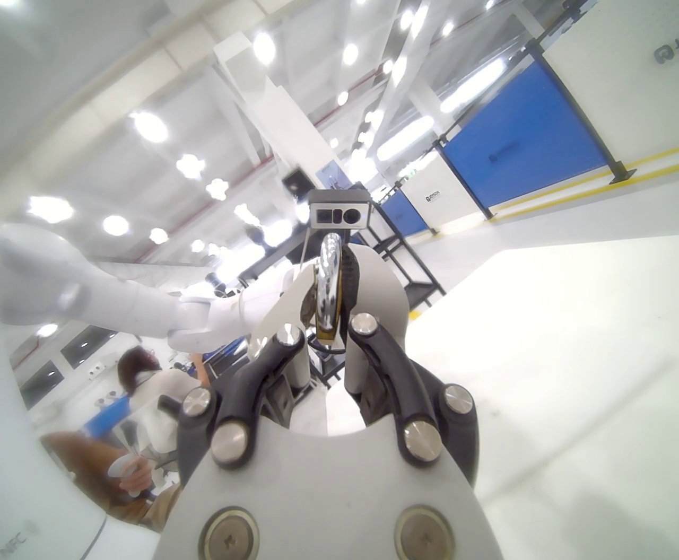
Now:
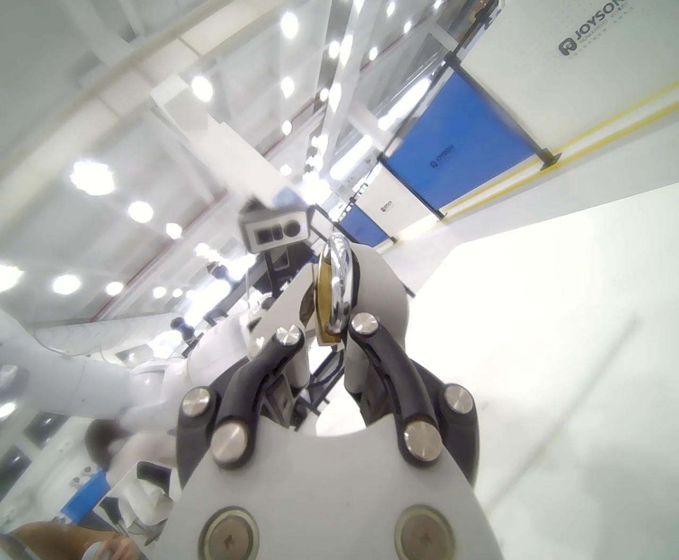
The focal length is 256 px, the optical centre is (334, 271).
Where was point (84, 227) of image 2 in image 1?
[138, 173]
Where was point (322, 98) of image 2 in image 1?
[385, 71]
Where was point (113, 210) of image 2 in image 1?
[166, 161]
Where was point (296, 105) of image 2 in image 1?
[356, 75]
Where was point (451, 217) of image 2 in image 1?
[501, 218]
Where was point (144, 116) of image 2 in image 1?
[204, 71]
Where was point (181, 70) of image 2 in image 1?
[246, 27]
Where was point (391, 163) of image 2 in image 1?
[447, 151]
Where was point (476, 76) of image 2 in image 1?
[557, 69]
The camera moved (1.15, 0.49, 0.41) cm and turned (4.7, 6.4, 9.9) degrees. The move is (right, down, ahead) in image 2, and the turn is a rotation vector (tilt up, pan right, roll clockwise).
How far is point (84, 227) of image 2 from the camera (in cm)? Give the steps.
Same point in image 1: (138, 173)
Lens distortion: too large to triangulate
Estimated depth ≈ 351.8 cm
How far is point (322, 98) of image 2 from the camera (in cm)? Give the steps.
Same point in image 1: (385, 71)
Lens distortion: too large to triangulate
Estimated depth ≈ 491.1 cm
